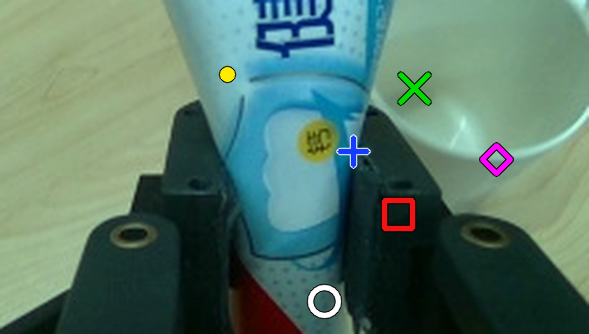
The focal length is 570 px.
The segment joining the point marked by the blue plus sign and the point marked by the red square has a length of 0.013m.
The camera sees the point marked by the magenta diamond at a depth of 0.174m.
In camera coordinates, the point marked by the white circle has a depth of 0.094m.
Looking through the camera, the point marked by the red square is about 0.080m away.
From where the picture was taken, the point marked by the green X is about 0.271m away.
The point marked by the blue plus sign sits 0.088m from the camera.
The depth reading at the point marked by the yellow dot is 0.080m.
